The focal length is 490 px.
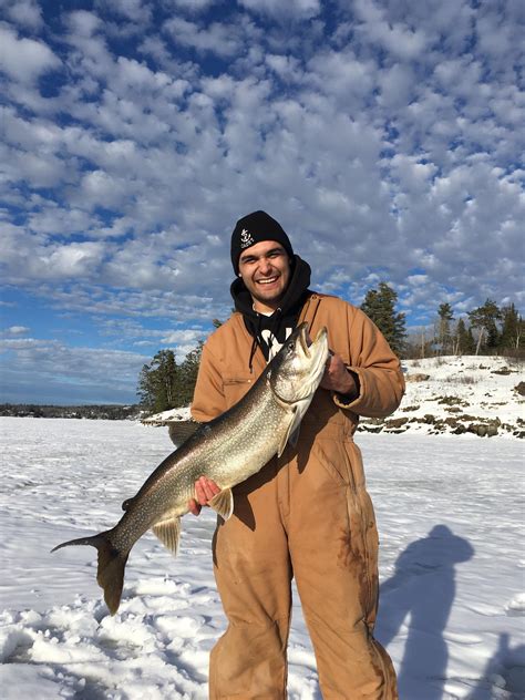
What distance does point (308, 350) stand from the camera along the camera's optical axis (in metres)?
2.39

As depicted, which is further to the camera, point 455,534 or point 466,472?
point 466,472

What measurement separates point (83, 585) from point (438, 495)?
7840 millimetres

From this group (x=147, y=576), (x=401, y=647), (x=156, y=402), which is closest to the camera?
(x=401, y=647)

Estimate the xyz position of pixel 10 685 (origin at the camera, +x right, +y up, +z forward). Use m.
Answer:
(-1.49, -1.99, 2.88)

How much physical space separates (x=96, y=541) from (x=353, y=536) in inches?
58.2

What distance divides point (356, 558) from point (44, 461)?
13253 mm

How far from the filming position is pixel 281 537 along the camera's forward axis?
2.55 meters

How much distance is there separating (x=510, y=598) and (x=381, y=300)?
50.5 metres

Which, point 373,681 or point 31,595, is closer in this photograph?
point 373,681

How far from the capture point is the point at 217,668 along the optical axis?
8.38 ft

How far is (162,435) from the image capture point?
27969mm

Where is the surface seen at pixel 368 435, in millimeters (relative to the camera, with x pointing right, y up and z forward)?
(6074, -4929, 27953)

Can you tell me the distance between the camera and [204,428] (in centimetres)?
278

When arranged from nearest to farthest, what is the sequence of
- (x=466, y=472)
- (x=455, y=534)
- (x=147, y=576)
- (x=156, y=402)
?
1. (x=147, y=576)
2. (x=455, y=534)
3. (x=466, y=472)
4. (x=156, y=402)

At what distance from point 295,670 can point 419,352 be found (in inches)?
3083

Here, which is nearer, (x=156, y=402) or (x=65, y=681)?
(x=65, y=681)

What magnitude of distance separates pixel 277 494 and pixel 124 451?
641 inches

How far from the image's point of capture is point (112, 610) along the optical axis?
263cm

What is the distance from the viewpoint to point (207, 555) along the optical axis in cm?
567

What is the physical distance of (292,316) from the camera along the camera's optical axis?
2.90 metres

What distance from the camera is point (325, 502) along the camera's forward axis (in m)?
2.45

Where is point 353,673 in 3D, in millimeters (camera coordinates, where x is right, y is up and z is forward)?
(432, -1533, 2303)
